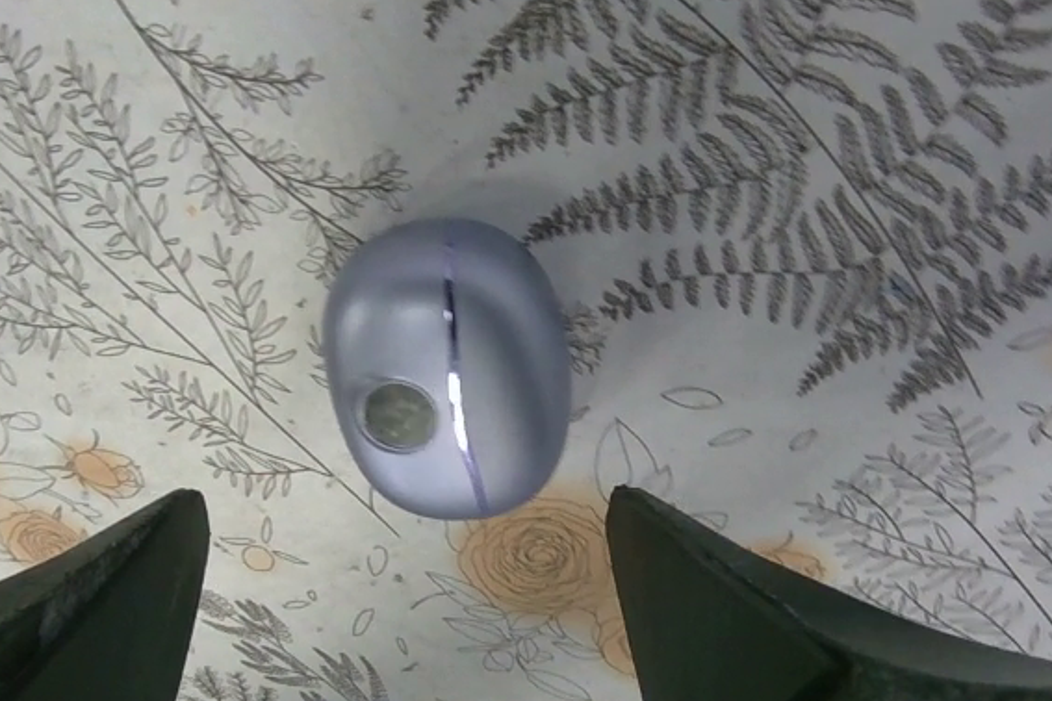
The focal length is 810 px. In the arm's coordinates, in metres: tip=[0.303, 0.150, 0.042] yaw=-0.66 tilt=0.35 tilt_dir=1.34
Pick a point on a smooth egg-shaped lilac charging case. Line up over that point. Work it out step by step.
Smooth egg-shaped lilac charging case: pixel (448, 366)
Where the gripper would land: (415, 469)
Offset right in the image ≈ 0.006 m
Offset up in the image ≈ 0.023 m
Image right, in the arm's axes = (cos(yaw), sin(yaw)) = (cos(-0.66), sin(-0.66)) = (0.790, -0.613)
Image up, in the arm's axes = (-sin(yaw), cos(yaw)) = (0.613, 0.790)
Move = offset right × image right + offset up × image up = 0.006 × (0.790, -0.613) + 0.023 × (0.613, 0.790) = (0.019, 0.014) m
Goal = tip + move = (0.303, 0.150) + (0.019, 0.014) = (0.322, 0.164) m
Length of the move = √(0.019² + 0.014²) = 0.024 m
Lined up to begin with (within 0.02 m)? 0.024 ≥ 0.02, so no
